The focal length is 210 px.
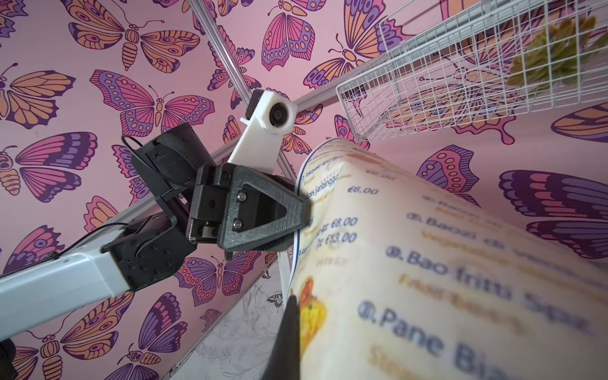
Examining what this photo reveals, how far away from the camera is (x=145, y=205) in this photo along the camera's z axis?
58.8 centimetres

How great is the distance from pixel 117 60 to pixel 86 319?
0.629 meters

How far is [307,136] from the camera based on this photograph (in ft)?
2.243

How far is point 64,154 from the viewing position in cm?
51.6

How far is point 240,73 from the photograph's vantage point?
2.392 feet

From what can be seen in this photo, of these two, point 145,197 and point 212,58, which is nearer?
point 145,197

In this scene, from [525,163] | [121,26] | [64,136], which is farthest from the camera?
[121,26]

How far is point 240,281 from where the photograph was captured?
77.8cm

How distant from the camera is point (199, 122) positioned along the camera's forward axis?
2.257 ft

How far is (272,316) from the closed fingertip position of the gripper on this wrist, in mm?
547

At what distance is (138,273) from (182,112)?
548 millimetres

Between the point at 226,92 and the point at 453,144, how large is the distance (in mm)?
676

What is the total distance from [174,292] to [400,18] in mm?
841

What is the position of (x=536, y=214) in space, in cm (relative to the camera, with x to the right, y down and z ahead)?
(41.8, 4.6, 37.4)

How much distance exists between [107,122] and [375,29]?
673mm

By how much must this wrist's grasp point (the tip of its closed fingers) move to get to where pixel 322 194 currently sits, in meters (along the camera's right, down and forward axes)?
(0.014, -0.046, 0.037)

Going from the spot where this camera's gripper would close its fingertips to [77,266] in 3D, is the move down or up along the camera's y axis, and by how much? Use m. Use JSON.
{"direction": "down", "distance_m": 0.029}

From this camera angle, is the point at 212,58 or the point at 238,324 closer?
the point at 238,324

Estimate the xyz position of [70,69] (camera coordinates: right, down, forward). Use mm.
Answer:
(-557, -265, 521)

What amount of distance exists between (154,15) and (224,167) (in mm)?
715

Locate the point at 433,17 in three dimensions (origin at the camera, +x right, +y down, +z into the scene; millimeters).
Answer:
(206, -241, 326)

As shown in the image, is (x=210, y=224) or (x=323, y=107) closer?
(x=210, y=224)

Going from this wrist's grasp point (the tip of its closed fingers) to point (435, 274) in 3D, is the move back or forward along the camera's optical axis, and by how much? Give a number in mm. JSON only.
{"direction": "back", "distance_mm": 36}

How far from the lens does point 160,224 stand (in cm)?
24.5

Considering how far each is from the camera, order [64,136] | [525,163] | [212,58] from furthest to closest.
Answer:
[212,58] → [64,136] → [525,163]

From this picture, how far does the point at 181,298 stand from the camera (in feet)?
2.178

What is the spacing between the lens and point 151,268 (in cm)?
24.1
